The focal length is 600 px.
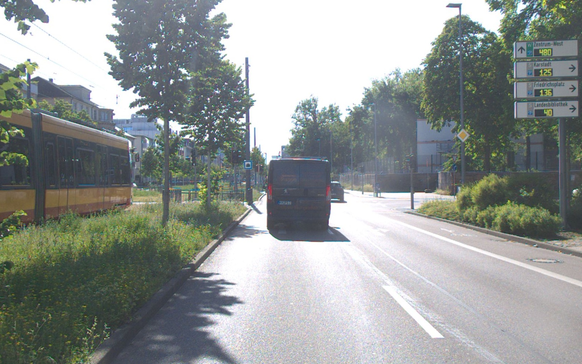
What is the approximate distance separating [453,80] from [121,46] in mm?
17365

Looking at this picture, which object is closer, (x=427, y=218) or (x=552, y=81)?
(x=552, y=81)

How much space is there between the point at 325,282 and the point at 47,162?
37.4 ft

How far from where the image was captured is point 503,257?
12.3 metres

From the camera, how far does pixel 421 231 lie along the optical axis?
18.8 m

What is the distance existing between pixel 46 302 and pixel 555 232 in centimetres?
1410

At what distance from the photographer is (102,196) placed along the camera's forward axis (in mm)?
22847

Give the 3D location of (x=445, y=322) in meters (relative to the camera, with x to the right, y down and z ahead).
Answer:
(1.69, 1.46, 6.55)

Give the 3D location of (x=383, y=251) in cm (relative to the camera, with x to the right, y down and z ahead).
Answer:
(207, 148, 1335)

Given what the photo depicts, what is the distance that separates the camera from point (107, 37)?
1560cm

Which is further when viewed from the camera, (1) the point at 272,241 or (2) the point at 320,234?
(2) the point at 320,234

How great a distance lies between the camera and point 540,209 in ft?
55.1

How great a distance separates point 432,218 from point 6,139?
2135 cm

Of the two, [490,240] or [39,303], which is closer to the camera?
[39,303]

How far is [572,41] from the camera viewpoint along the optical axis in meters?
21.2

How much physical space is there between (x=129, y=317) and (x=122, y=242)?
471 centimetres

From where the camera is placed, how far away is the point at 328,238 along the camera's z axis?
1603 centimetres

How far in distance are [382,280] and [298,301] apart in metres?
2.10

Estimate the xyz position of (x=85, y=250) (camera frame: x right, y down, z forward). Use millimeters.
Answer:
(-3448, 1101, 10030)

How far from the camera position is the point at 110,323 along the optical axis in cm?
577

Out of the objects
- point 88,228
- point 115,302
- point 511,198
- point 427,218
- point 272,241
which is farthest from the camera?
point 427,218

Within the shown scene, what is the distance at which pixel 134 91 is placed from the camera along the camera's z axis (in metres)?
15.3

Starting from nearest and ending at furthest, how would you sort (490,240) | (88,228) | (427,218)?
(88,228), (490,240), (427,218)
